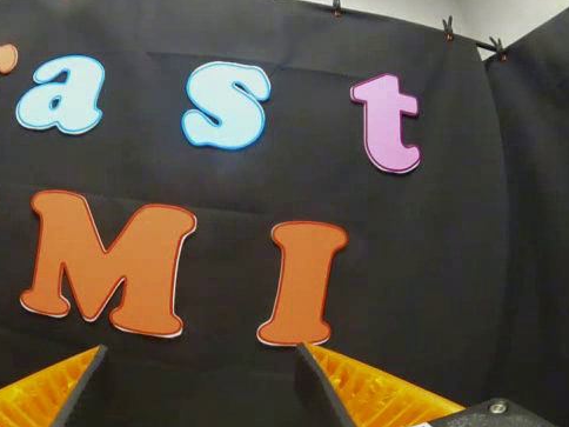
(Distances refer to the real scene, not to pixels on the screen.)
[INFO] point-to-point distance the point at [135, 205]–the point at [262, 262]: 29.0 centimetres
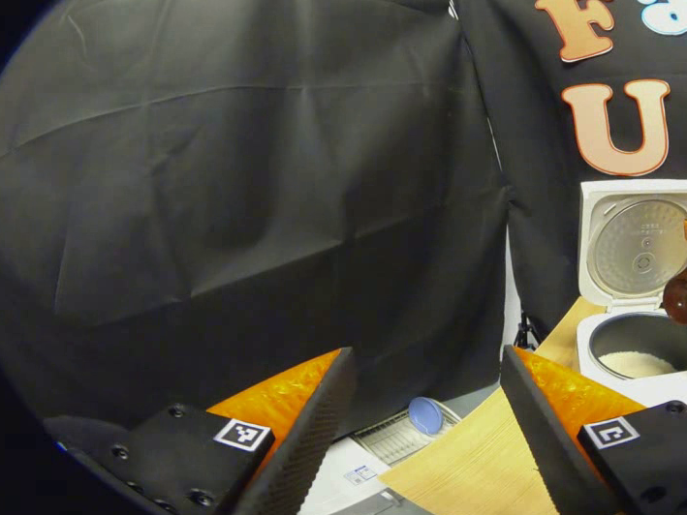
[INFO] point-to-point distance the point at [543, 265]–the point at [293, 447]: 111.7 centimetres
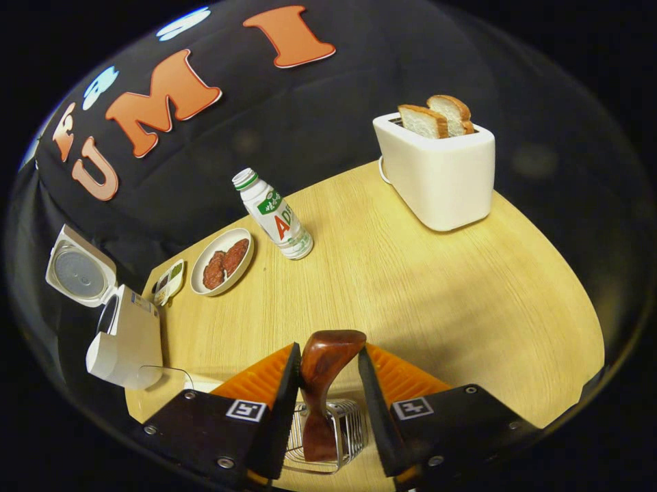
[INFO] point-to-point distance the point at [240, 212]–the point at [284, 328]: 51.6 centimetres
